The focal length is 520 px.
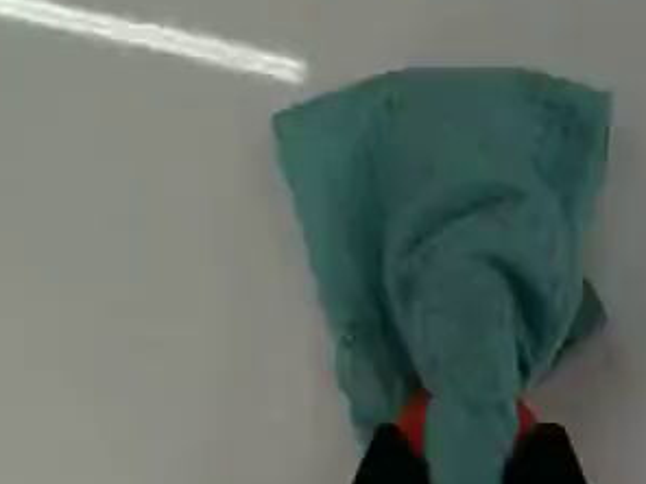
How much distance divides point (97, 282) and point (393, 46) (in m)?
0.159

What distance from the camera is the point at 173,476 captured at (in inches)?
8.81

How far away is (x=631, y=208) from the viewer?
7.55 inches

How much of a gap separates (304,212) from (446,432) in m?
0.106

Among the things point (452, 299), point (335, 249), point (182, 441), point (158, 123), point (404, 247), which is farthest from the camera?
point (158, 123)

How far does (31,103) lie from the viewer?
274 millimetres

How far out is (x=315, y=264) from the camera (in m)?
0.195

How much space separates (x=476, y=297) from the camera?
0.130 m

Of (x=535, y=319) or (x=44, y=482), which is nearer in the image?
(x=535, y=319)

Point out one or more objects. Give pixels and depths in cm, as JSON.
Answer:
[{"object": "green towel", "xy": [476, 184], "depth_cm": 15.8}]

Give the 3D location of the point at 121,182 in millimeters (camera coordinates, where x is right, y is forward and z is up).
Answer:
(-82, 255, 23)

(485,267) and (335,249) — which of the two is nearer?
(485,267)

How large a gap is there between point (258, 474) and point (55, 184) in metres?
0.152

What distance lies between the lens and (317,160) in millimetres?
197

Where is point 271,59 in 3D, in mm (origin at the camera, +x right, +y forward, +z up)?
(-19, 247, 75)

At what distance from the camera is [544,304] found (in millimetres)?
135

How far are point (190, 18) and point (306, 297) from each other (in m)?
0.131

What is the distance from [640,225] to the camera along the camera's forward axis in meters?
0.189
